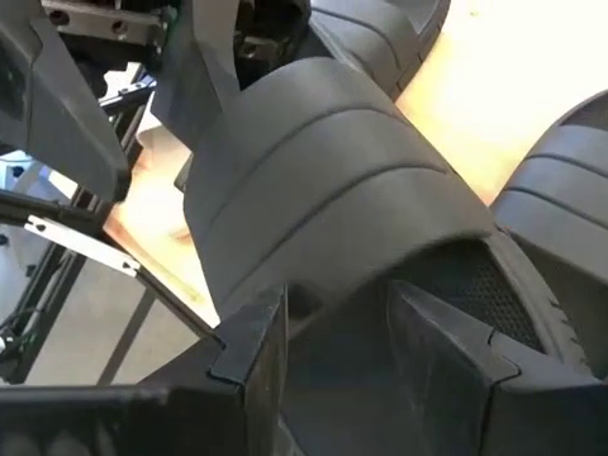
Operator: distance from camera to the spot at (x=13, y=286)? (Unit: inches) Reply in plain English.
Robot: Close to 83.6 inches.
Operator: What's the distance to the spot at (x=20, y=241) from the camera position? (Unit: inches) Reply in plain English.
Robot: Somewhere near 85.7 inches.
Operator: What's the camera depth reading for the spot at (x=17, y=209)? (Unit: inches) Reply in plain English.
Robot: The camera is 20.6 inches from the spot at (x=17, y=209).
